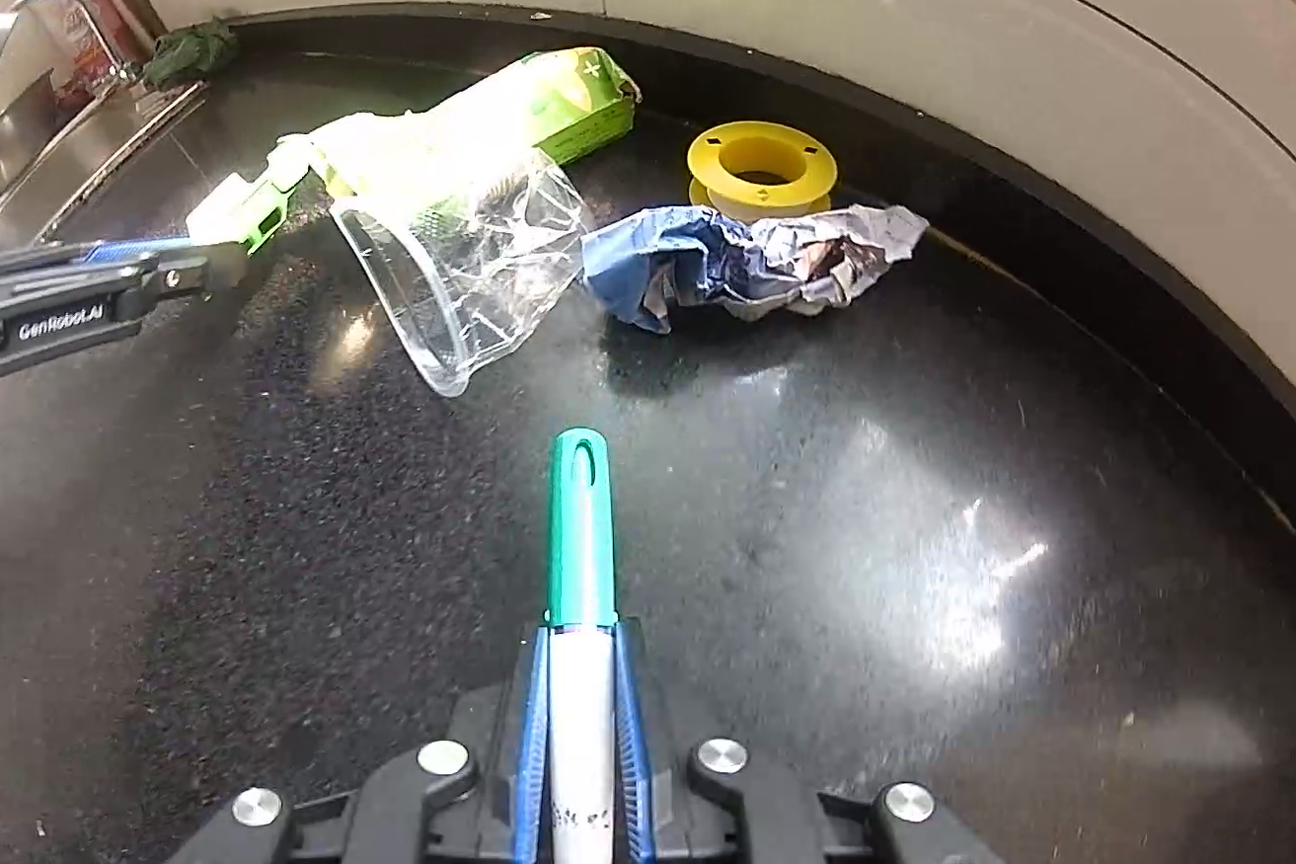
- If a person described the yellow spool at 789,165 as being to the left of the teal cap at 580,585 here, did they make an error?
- yes
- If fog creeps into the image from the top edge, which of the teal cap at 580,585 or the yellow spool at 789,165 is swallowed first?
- the yellow spool
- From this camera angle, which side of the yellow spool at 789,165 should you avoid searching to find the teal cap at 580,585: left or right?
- right
